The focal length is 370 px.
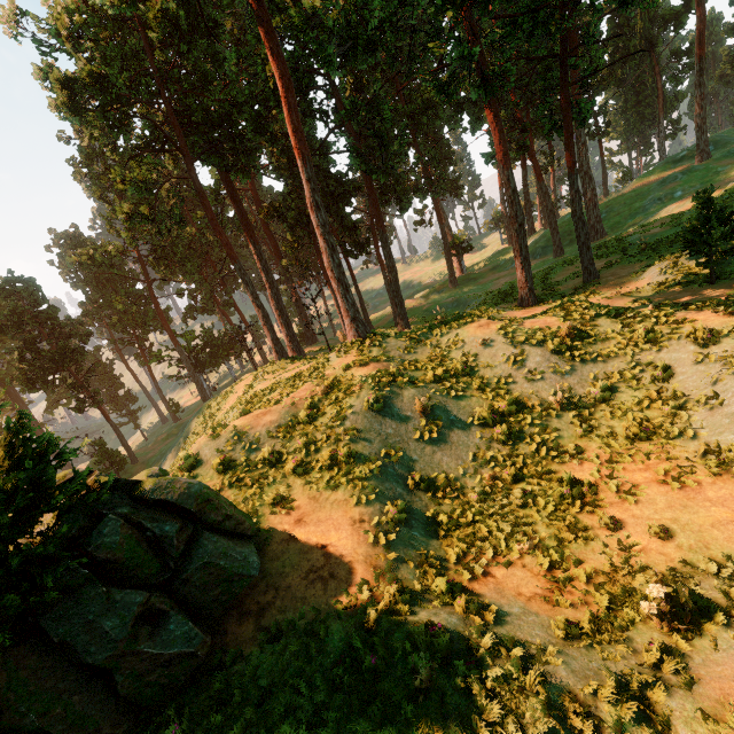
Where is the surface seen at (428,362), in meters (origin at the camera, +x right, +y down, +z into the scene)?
(2.42, -0.16, 14.45)

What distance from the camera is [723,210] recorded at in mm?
13117

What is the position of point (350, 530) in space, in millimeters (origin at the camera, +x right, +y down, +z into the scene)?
(-395, 3883, 8719)

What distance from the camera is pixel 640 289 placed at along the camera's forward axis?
688 inches

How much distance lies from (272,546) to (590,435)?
908 cm

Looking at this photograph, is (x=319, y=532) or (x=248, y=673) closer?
(x=248, y=673)

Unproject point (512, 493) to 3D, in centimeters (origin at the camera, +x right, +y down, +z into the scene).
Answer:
(382, 334, 967)

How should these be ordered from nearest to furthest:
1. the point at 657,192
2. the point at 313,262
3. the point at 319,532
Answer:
the point at 319,532 < the point at 657,192 < the point at 313,262

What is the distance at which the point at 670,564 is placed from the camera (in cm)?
673

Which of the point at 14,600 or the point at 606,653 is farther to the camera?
the point at 606,653

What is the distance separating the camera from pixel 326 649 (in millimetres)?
6441

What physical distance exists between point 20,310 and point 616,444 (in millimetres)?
54220

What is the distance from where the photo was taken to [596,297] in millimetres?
18844

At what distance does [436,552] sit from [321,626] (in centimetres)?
304

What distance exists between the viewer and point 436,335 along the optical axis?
1603 centimetres

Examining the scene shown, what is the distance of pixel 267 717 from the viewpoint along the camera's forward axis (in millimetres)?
5660

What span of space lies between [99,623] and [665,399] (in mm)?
13542

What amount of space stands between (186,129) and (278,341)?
15.7 m

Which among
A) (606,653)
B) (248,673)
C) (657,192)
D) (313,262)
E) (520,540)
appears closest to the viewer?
(606,653)

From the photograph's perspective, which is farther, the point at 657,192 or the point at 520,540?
the point at 657,192

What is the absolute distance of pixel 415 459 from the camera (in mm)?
11094

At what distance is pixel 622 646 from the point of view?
5.45 meters

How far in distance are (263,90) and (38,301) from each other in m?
34.4
